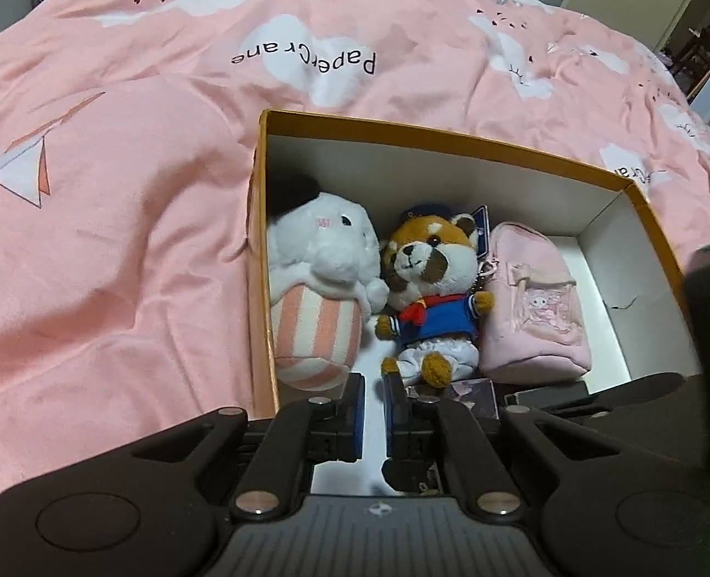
**How far off is the pink duvet seen at (102,246) from whoever took this picture? Use millimetres. Return JSON.**
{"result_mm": 195}

**Could you estimate how far the cardboard box seen at (649,213) is from the camera? Use millimetres. Return JSON.**
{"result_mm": 257}

**Is the camera closer to the red panda plush seen at (429,284) than to the spot at pixel (631,139)? Return JSON.**
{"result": true}

**How far does the camera sit from the white bunny plush seen at (317,290)? Use millimetres. Return JSON.**
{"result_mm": 200}

**How far is the white bunny plush seen at (317,290) located from the red panda plush seen at (429,284)? Use millimetres. Return JSON.**
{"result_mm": 71}

**Please tell me the depth of the pink mini backpack seen at (536,313) as seen from the camera. Use millimetres. Return JSON.**
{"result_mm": 245}

**Find which of the spot at pixel (366,28) and the spot at pixel (609,309) lies farther from the camera. Return JSON.**
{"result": "spot at pixel (366,28)"}

